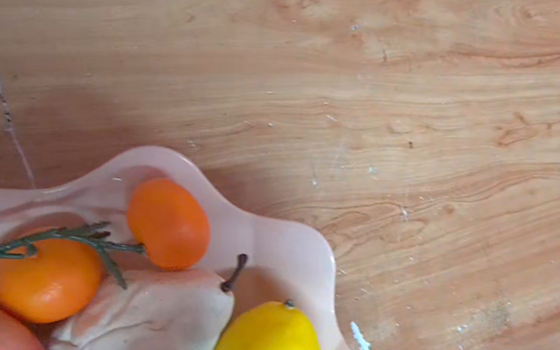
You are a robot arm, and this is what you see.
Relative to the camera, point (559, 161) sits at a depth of 18 inches.
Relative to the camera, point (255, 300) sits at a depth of 11 inches.
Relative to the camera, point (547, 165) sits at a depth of 17 inches.
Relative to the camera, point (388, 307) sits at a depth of 14 inches.
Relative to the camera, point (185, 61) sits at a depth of 14 inches.
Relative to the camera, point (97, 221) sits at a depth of 10 inches.
